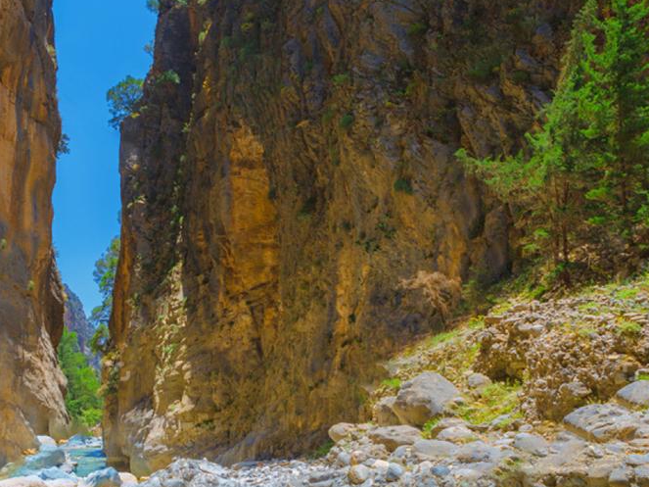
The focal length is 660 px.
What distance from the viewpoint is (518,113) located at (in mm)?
16887

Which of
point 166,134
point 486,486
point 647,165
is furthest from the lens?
point 166,134

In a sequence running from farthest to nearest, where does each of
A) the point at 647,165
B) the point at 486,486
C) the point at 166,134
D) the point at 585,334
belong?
the point at 166,134
the point at 647,165
the point at 585,334
the point at 486,486

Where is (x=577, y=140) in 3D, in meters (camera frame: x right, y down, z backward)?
(4.55, -1.89, -12.57)

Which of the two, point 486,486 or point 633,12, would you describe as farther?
point 633,12

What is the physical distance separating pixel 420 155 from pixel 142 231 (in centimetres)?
1717

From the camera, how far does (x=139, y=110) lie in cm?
3461

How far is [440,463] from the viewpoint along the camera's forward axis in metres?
9.29

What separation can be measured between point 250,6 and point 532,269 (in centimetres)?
1861

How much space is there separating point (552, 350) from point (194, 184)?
71.7 feet

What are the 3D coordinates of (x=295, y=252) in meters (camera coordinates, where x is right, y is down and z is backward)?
(-1.07, 0.30, -23.32)

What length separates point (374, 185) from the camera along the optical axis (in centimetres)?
1937

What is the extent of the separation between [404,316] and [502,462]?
9.07m

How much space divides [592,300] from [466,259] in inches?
214

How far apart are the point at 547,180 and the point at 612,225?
137 centimetres

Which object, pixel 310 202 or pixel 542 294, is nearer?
pixel 542 294

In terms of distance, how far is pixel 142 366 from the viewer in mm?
28209

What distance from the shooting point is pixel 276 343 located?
77.3 ft

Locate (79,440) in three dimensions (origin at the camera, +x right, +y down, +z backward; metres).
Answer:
(-14.98, 12.04, -39.67)

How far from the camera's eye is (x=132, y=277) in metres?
30.9

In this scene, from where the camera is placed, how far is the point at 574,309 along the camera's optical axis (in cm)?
1112

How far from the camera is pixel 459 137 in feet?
59.9

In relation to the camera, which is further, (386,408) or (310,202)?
(310,202)
